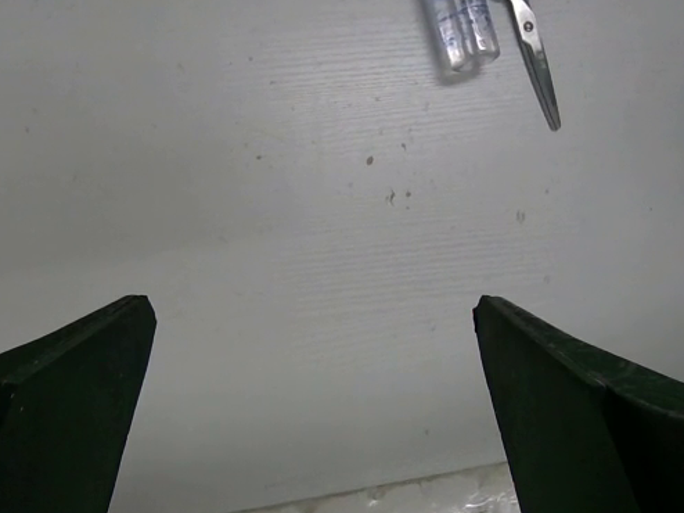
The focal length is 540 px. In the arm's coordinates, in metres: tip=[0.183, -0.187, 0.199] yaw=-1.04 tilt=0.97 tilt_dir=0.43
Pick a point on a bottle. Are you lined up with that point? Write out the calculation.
Bottle: at (464, 38)
Where the gripper would land if lowered straight down: (280, 296)
Error right in the picture ≈ 0.112 m
Error up in the picture ≈ 0.159 m
Picture right, in the arm's axes = (cos(yaw), sin(yaw)) = (cos(-1.04), sin(-1.04)) = (0.506, -0.862)
Picture up, in the arm's axes = (-sin(yaw), cos(yaw)) = (0.862, 0.506)
Move = error right × picture right + error up × picture up = 0.112 × (0.506, -0.862) + 0.159 × (0.862, 0.506) = (0.194, -0.016) m
Target = tip + move = (0.183, -0.187) + (0.194, -0.016) = (0.377, -0.203) m
Length of the move = √(0.194² + (-0.016)²) = 0.195 m
Lined up (within 0.02 m)? 0.195 ≥ 0.02, so no
